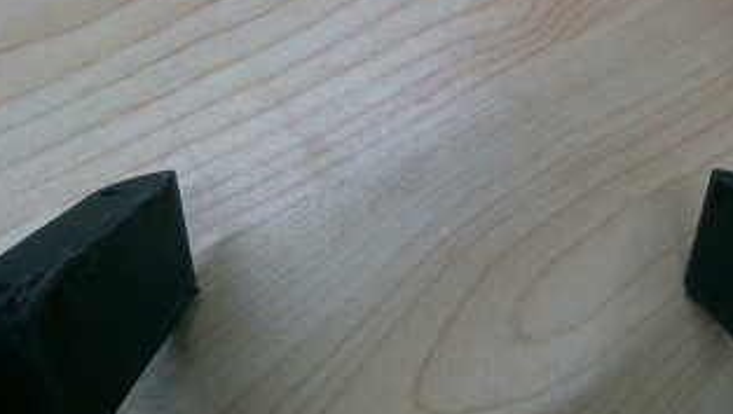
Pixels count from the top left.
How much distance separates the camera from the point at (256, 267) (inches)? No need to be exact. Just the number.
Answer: 4
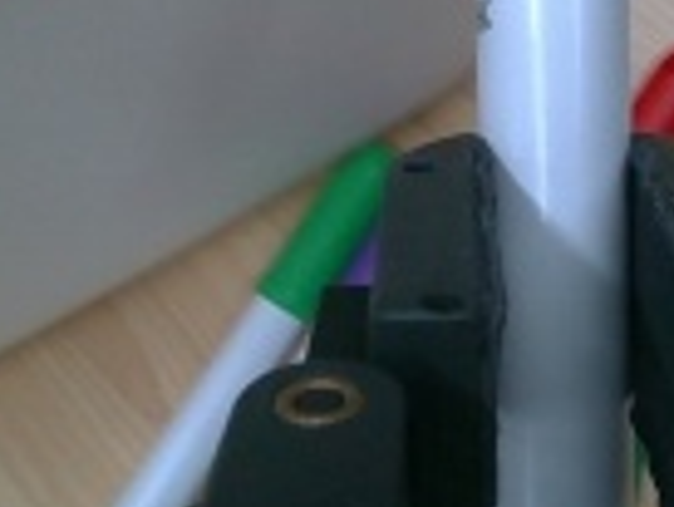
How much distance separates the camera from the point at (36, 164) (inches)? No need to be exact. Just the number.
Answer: 8
